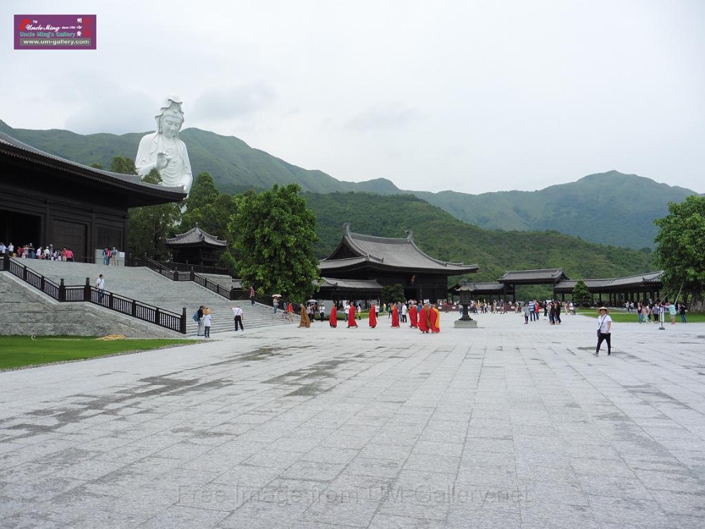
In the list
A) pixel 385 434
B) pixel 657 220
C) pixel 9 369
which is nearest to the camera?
pixel 385 434

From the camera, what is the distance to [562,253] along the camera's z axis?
7438 centimetres

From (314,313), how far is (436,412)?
25209mm

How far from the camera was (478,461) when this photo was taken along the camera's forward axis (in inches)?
173

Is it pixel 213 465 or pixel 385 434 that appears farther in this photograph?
pixel 385 434

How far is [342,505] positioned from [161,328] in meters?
16.7

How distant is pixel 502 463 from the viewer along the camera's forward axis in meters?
4.32

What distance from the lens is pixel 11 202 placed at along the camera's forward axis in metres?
25.0

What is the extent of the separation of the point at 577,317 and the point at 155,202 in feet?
98.5

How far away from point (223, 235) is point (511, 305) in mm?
31031

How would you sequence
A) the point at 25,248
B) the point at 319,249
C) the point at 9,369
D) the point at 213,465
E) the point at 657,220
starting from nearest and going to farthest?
the point at 213,465, the point at 9,369, the point at 25,248, the point at 657,220, the point at 319,249

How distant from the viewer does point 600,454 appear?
454cm

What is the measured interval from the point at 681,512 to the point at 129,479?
4043 mm

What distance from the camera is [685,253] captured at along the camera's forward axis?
34812 mm

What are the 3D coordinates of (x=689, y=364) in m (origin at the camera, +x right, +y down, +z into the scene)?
(7.11, 2.10, 10.52)

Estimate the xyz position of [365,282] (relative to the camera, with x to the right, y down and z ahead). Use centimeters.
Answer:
(126, 165, 4688)

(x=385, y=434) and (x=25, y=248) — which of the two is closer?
(x=385, y=434)

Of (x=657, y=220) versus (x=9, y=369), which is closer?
(x=9, y=369)

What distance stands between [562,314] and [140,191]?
33.8 m

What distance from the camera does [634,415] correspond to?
5996 millimetres

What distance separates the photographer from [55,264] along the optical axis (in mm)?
23938

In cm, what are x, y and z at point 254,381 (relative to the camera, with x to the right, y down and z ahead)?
(-169, 202, 858)

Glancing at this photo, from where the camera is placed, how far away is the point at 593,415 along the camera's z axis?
238 inches
